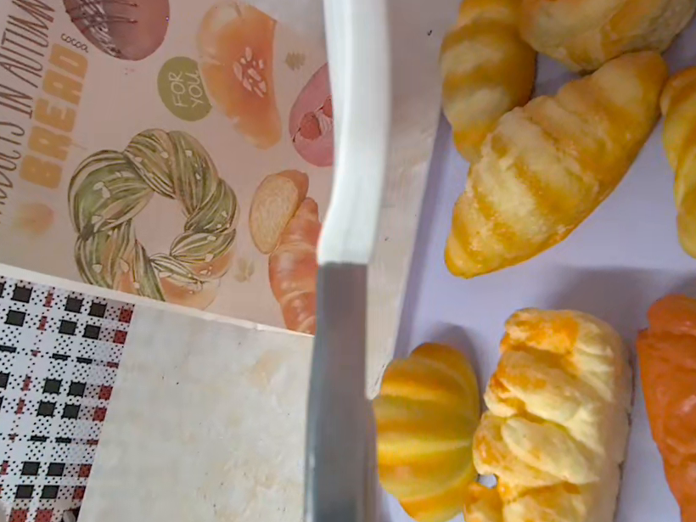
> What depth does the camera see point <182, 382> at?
61.9 cm.
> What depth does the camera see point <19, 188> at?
30.7 cm.
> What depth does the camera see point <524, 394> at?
25.7 cm.
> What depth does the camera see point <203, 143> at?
37.8 cm.
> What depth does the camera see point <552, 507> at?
24.0 cm.
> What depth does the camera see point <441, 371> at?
32.1 cm.
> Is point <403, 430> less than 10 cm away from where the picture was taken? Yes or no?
No.
